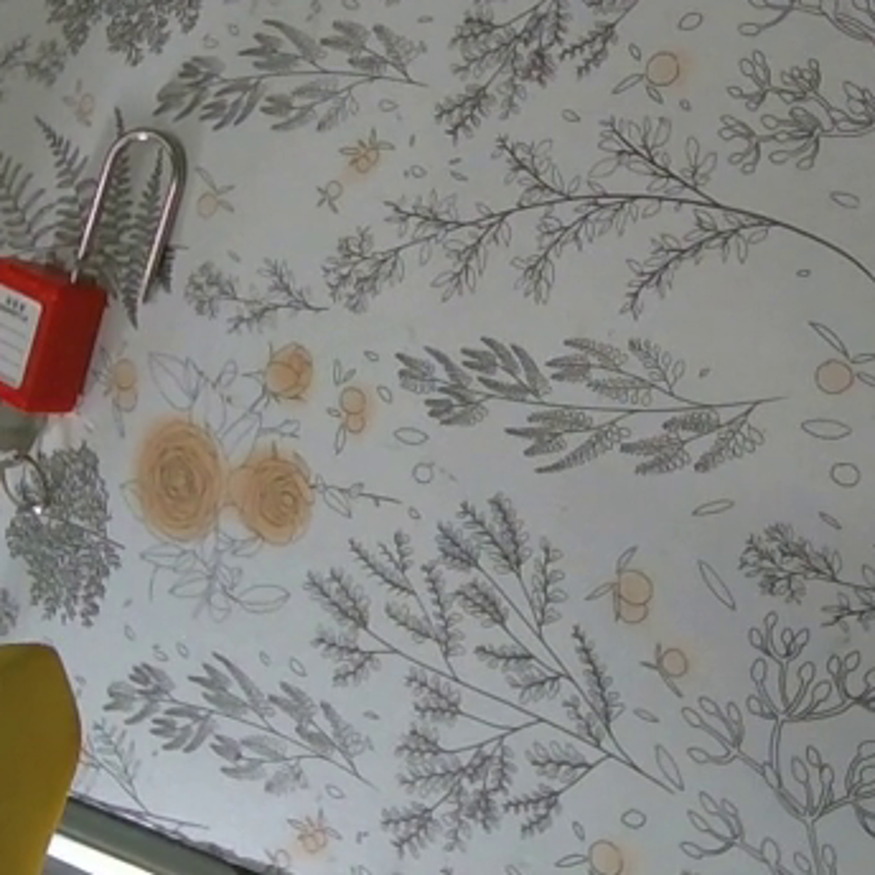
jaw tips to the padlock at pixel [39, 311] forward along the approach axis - 9.0 in
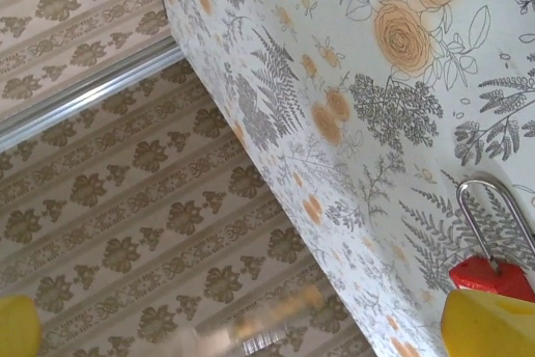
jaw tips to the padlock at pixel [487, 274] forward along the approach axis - 4.2 in
